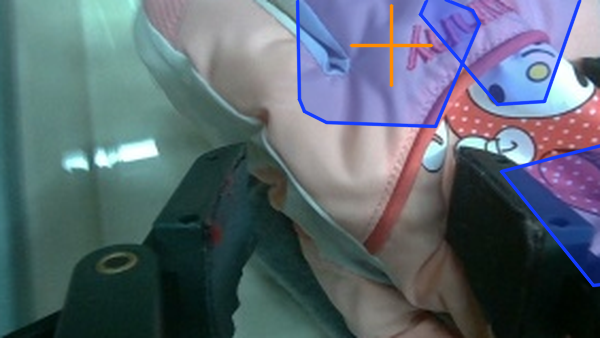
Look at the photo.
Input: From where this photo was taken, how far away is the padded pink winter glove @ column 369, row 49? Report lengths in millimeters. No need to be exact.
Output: 102
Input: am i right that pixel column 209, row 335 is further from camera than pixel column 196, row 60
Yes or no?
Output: no
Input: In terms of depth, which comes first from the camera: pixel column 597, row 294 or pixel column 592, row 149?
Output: pixel column 597, row 294
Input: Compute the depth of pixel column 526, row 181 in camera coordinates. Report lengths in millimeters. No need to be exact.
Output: 74
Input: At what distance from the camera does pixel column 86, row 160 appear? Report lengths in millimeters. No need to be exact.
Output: 163
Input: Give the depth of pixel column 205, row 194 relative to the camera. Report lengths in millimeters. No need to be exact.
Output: 79
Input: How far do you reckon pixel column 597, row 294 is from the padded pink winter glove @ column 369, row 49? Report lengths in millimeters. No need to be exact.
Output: 65
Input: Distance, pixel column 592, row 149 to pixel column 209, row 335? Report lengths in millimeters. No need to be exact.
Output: 83
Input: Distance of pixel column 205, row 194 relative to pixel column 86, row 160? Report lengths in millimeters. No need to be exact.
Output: 103
